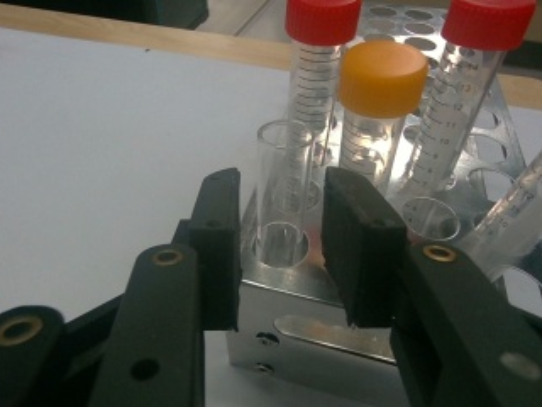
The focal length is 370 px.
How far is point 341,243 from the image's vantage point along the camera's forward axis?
0.087 metres

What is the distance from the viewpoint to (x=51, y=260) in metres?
0.195

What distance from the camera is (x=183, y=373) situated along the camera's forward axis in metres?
0.047

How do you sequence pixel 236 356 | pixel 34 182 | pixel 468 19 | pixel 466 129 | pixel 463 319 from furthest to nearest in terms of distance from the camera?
1. pixel 34 182
2. pixel 236 356
3. pixel 466 129
4. pixel 468 19
5. pixel 463 319

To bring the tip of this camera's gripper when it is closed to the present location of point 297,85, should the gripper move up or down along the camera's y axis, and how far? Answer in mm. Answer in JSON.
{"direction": "up", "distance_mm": 44}

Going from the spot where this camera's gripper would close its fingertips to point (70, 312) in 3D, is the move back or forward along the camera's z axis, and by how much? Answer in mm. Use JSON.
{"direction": "forward", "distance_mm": 63}

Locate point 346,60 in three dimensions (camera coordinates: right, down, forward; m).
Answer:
(0.018, -0.035, 0.091)

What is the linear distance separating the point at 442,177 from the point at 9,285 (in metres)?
0.210

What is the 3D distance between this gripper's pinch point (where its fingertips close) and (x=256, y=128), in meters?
0.182

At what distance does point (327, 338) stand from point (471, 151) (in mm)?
98

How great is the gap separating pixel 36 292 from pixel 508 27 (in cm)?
22.0

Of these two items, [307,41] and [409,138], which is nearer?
[307,41]

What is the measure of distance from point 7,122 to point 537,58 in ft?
7.373

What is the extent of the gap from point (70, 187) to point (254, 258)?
6.84 inches

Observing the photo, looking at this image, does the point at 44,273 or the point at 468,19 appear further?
the point at 44,273

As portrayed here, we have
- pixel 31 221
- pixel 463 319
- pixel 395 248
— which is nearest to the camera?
pixel 463 319

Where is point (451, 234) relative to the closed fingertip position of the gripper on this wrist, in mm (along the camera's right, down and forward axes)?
(54, 4, 9)

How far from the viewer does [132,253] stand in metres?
0.201

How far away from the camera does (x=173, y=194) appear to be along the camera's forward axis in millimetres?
232

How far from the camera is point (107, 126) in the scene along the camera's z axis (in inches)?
10.89

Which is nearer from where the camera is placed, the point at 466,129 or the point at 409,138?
the point at 466,129

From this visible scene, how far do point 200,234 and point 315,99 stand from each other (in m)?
0.067

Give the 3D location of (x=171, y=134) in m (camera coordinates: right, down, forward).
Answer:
(-0.074, -0.051, 0.273)

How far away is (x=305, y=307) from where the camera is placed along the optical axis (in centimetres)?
11.0

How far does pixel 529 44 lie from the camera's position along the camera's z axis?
5.958 feet

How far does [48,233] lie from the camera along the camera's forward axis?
0.679ft

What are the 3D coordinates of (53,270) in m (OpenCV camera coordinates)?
(-0.116, 0.036, 0.191)
